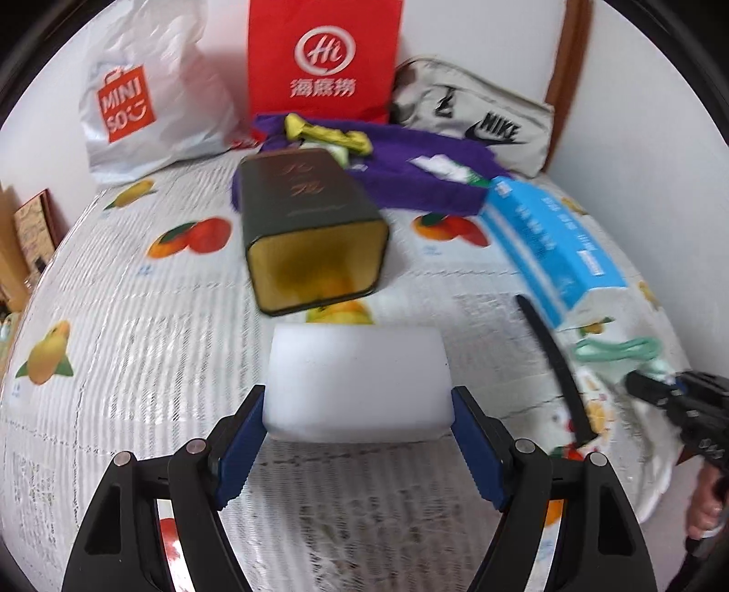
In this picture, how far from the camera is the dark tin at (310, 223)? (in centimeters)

13.2 cm

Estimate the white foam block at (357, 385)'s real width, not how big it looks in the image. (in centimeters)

5.2 cm

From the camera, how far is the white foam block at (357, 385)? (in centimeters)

11.0 cm

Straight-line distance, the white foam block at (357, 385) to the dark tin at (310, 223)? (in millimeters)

80 mm

